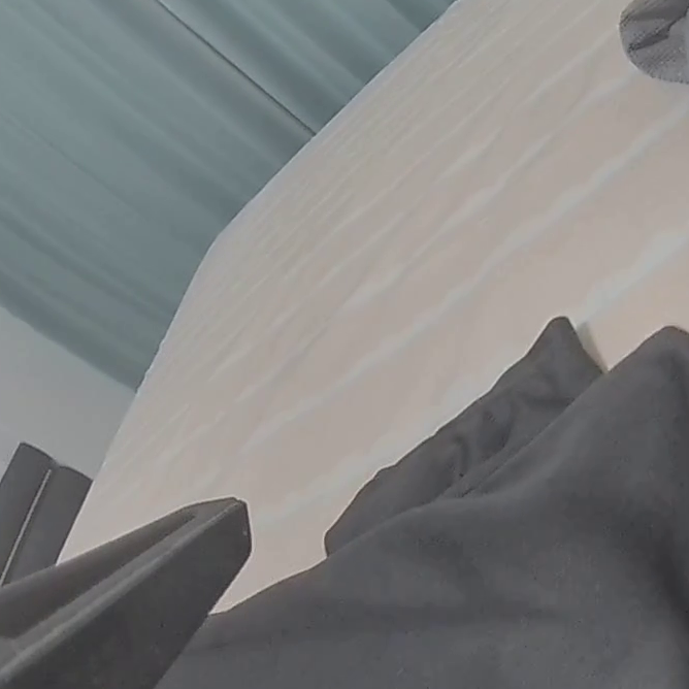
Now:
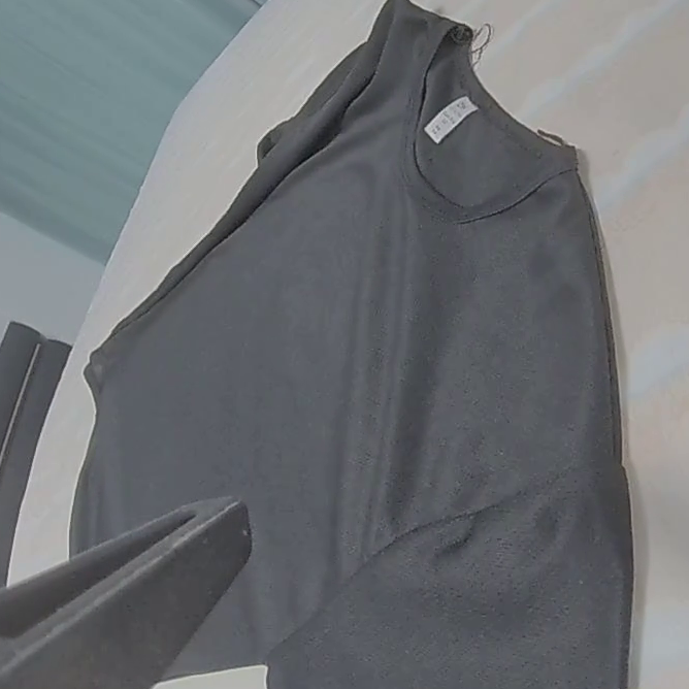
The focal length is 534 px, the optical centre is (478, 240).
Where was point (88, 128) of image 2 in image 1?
[119, 246]
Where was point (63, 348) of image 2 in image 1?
[79, 478]
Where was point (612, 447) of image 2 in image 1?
out of view
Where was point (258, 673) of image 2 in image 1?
out of view
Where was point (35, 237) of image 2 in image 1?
[58, 351]
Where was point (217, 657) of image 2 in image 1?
out of view
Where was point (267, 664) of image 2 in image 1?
out of view
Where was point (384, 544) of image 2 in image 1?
out of view
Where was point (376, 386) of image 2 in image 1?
out of view
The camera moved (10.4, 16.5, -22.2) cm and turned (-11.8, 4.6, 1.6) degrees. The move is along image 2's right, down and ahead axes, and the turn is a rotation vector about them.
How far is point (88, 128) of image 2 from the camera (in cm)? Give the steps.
Same point in image 1: (119, 246)
Lens distortion: too large to triangulate
Estimated depth: about 180.7 cm
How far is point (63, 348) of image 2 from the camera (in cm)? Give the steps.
Same point in image 1: (79, 478)
Lens distortion: too large to triangulate
Estimated depth: about 195.8 cm
